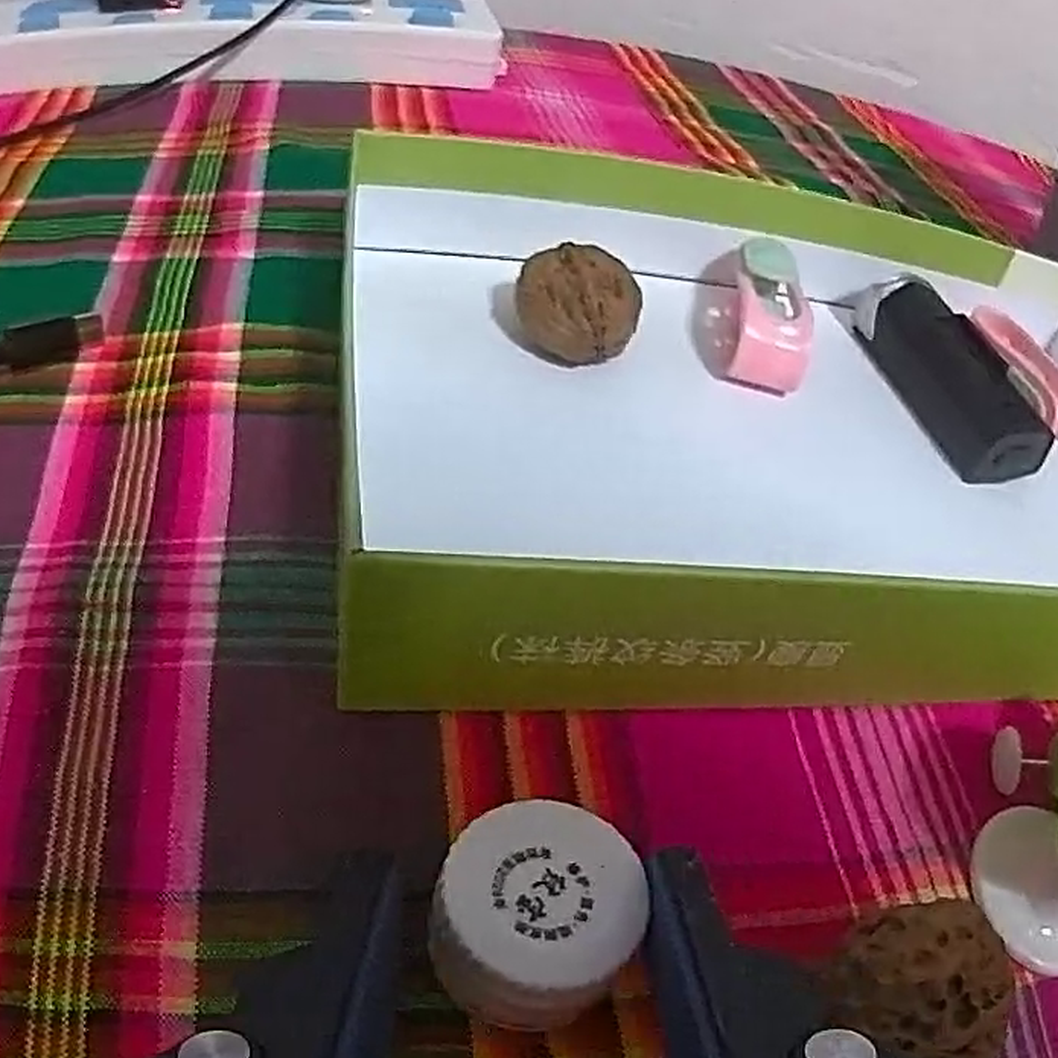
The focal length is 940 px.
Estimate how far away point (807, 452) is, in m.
0.209
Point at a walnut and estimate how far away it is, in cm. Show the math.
Position in the image: (577, 315)
Endpoints: (510, 305), (641, 305)
Span in the image = 641 - 510 = 131 px
Real span ~ 3.0 cm
Distance = focal length * real span / span in the image = 940 * 3.0 / 131 = 21.5 cm
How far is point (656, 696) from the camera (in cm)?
15.2
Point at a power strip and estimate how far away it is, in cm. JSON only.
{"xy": [236, 8], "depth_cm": 30.5}
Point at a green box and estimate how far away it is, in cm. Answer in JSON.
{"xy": [768, 646], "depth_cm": 14.3}
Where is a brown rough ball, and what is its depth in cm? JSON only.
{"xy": [923, 996], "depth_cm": 10.5}
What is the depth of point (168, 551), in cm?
15.9
